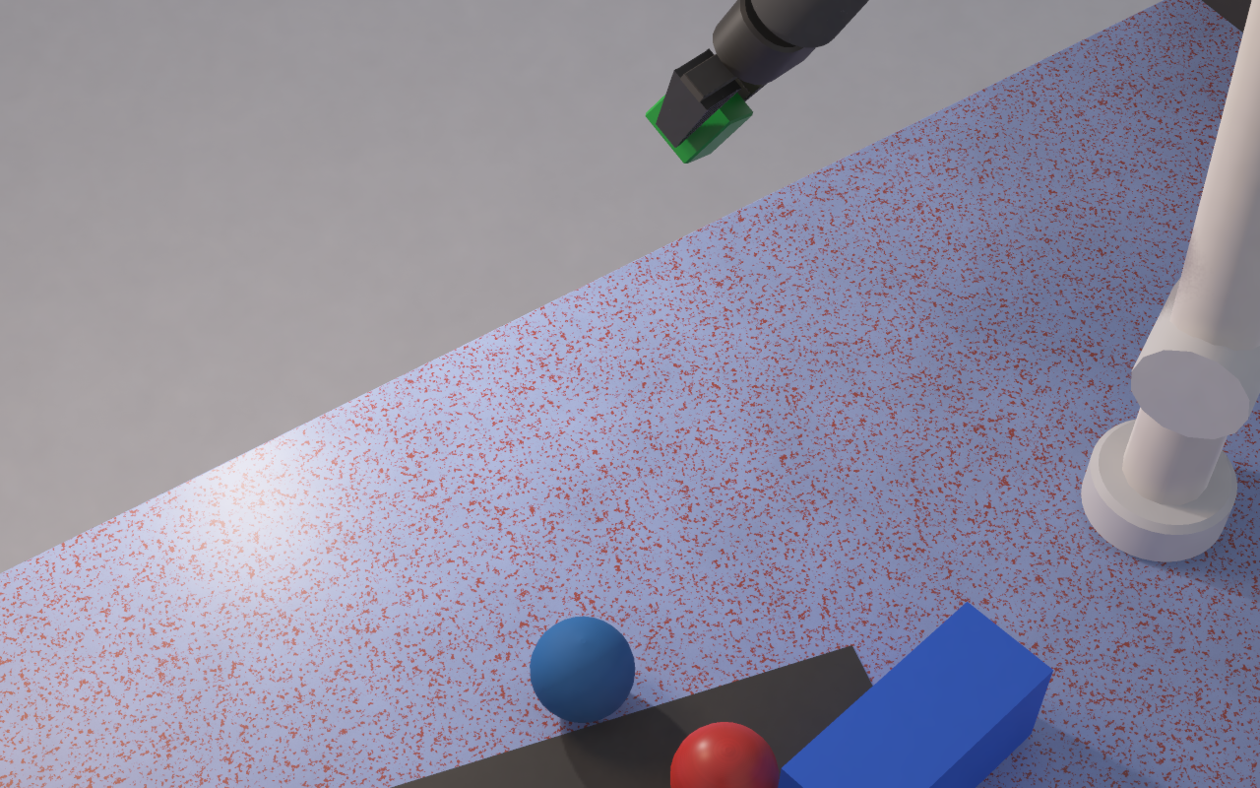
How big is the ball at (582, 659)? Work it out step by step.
Actual span ≈ 5.5 cm
Edges: (582, 617), (582, 722)
Span in the image = 722 − 617 = 105 px
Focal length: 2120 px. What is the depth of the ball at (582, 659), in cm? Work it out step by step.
Depth = focal length × actual span ÷ span in the image = 2120 × 5.5 ÷ 105 = 111.0 cm
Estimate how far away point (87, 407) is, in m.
2.055
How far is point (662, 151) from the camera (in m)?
2.301
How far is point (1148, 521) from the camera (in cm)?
120.8
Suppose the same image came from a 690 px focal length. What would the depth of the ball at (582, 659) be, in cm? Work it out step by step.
Depth = focal length × actual span ÷ span in the image = 690 × 5.5 ÷ 105 = 36.1 cm
